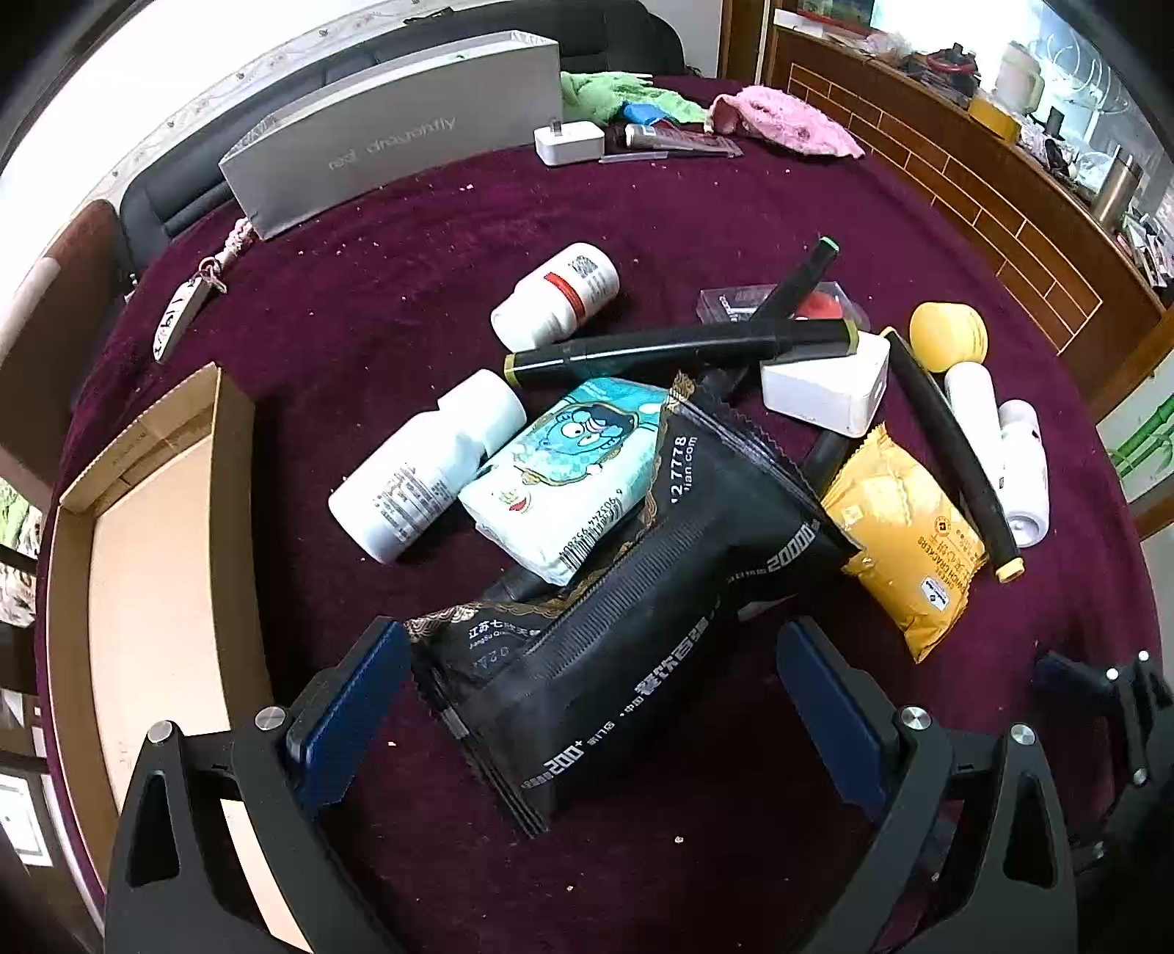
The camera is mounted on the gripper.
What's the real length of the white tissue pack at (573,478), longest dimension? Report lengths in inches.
It's 3.0 inches long.
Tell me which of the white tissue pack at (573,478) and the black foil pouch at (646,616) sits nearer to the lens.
Closer: the black foil pouch
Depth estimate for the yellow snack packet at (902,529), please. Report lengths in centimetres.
Its depth is about 13.5 centimetres.
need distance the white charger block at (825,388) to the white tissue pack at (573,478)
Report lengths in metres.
I'd say 0.101 metres.
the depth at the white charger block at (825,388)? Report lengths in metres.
Roughly 0.151 metres from the viewpoint.
